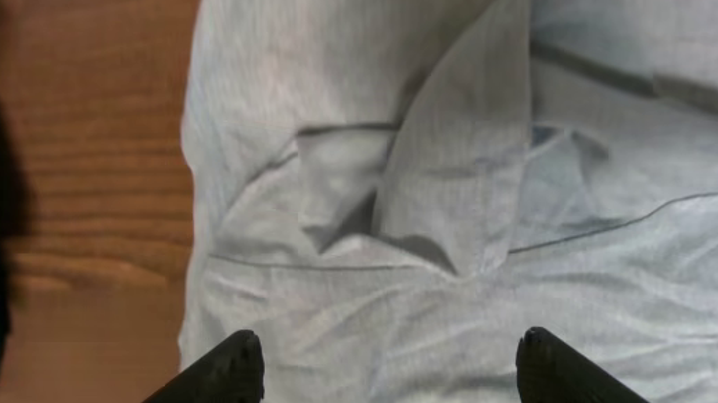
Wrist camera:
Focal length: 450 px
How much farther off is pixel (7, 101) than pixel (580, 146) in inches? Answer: 2.9 inches
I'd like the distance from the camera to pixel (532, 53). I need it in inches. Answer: 7.0 inches
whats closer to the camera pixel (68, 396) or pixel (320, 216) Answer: Pixel (320, 216)
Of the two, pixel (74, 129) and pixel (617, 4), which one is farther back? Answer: Pixel (74, 129)
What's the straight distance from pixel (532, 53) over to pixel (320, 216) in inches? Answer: 4.6 inches
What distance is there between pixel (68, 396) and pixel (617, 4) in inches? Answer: 13.1 inches
